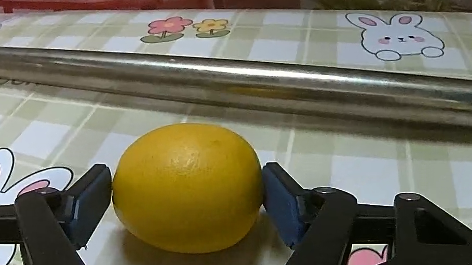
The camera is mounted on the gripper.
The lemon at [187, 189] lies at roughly 12 cm from the camera.
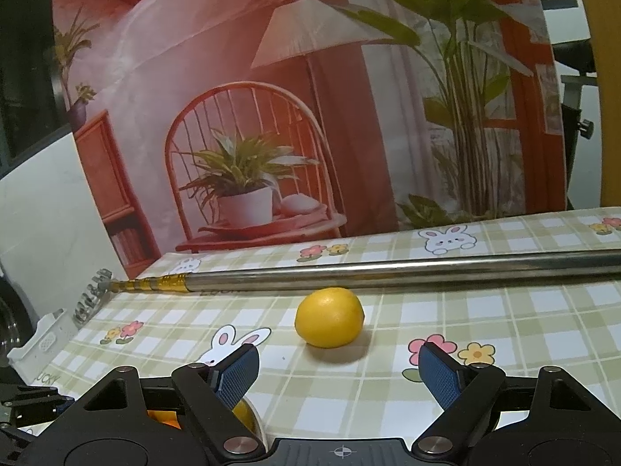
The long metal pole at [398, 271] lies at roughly 35 cm from the camera.
